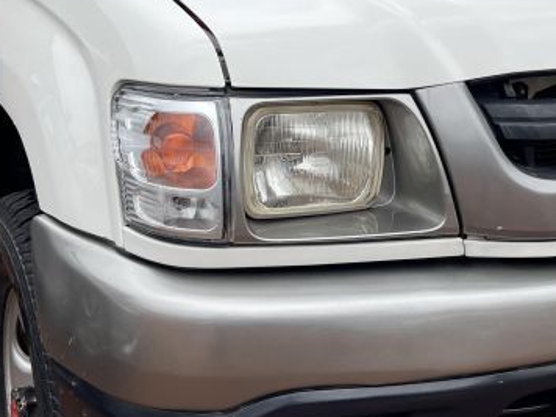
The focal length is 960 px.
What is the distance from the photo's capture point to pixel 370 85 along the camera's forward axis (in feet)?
4.45

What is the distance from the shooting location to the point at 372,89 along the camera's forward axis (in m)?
1.36

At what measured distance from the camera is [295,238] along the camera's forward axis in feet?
4.41

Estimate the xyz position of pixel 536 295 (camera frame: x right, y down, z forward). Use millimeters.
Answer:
(375, 127, 1368)

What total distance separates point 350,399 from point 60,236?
49 cm

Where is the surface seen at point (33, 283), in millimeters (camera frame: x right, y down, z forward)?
(-384, 117, 1554)

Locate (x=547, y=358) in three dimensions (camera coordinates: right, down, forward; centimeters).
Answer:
(39, 22, 139)

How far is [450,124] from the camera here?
1.36 meters

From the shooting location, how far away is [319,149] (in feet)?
4.56

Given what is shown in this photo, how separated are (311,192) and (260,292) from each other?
178 millimetres

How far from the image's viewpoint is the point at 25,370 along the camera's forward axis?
6.44ft

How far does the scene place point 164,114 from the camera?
134 cm

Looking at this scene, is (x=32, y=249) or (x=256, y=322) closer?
(x=256, y=322)

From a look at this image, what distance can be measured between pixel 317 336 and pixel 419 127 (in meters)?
0.34

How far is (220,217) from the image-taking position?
132 cm

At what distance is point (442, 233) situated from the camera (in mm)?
1385

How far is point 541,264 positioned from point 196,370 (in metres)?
0.55

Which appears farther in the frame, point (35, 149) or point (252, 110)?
point (35, 149)

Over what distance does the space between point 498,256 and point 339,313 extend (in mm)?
283

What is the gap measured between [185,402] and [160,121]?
0.38 meters
